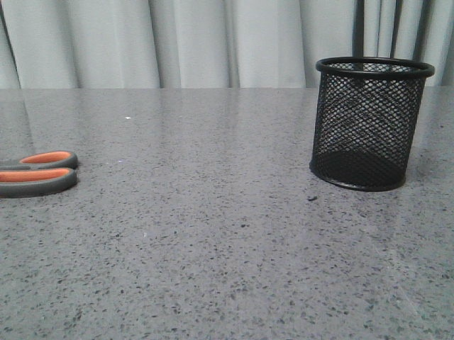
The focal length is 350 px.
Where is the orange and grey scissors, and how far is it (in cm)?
(45, 173), 30.4 cm
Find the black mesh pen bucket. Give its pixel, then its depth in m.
(367, 108), 0.263 m
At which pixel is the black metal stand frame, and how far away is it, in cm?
(358, 42), 76.5 cm
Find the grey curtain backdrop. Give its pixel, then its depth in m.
(45, 44), 0.638 m
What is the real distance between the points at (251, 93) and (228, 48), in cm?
10.5
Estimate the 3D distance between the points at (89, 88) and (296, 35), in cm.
42.4
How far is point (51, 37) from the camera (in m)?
0.635
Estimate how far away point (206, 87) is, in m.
0.675
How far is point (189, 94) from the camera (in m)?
0.677
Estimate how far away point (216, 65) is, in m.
0.661
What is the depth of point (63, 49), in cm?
64.6
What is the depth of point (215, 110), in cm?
69.4
